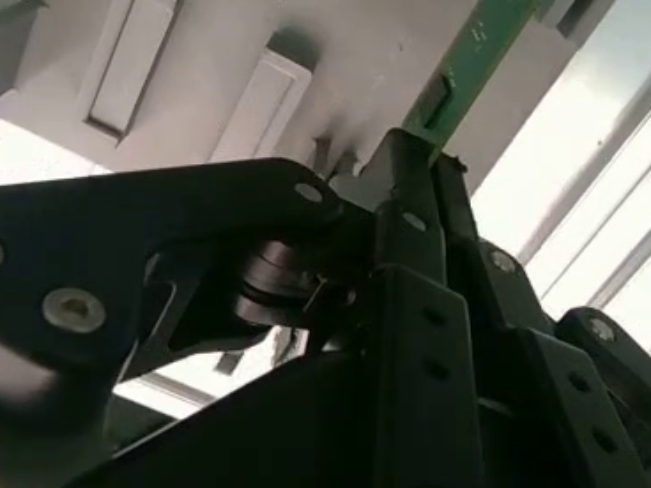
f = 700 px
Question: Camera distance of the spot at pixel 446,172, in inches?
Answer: roughly 6.1 in

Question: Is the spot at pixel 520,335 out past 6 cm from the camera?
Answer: yes

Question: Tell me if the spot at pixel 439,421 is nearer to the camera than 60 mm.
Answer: no

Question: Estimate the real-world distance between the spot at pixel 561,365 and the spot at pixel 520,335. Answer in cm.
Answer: roughly 0.8 cm

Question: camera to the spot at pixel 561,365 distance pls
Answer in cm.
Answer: roughly 9.7 cm

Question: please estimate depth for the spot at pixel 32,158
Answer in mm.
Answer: roughly 269 mm

